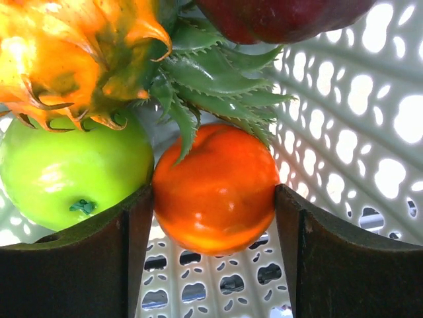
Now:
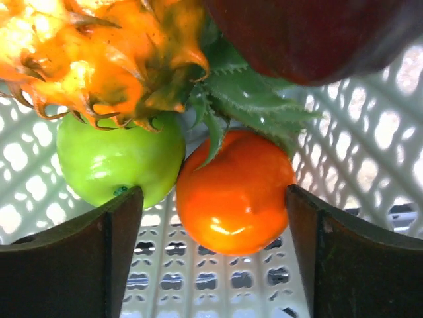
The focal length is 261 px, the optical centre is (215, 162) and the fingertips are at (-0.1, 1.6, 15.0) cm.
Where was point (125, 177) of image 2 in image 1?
[85, 189]
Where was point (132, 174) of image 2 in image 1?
[94, 185]
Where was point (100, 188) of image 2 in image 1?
[56, 206]
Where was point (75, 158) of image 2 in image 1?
[21, 174]
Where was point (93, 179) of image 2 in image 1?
[47, 196]
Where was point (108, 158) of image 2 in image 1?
[63, 168]
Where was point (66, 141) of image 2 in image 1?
[9, 156]
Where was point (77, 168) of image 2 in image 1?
[24, 186]
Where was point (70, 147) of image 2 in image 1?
[15, 162]
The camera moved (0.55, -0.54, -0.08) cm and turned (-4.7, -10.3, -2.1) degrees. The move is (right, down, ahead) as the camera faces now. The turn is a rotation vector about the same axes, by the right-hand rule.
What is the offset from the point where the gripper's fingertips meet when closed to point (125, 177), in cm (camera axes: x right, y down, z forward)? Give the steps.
In image 1: (85, 189)
Lens distortion: too large to triangulate
Depth by eye ~ 14.0 cm
Right of the camera = (x - centre x) * depth / focal length = (125 - 215) * 14.0 / 261 = -4.8 cm
Down from the camera = (y - centre y) * depth / focal length = (177 - 162) * 14.0 / 261 = 0.8 cm
Offset = (right, down, depth) - fingertips = (-4.8, 0.8, 14.0) - (-0.1, 1.6, 15.0) = (-4.7, -0.8, -1.0) cm
Is that point where the fingertips would close? maybe
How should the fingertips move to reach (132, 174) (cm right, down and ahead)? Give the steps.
In image 1: (94, 185)
Lens distortion: too large to triangulate
Depth by eye ~ 14.0 cm
Right of the camera = (x - centre x) * depth / focal length = (132 - 215) * 14.0 / 261 = -4.5 cm
Down from the camera = (y - centre y) * depth / focal length = (174 - 162) * 14.0 / 261 = 0.6 cm
Offset = (right, down, depth) - fingertips = (-4.5, 0.6, 14.0) - (-0.1, 1.6, 15.0) = (-4.4, -1.0, -1.0) cm
Is that point where the fingertips would close? maybe
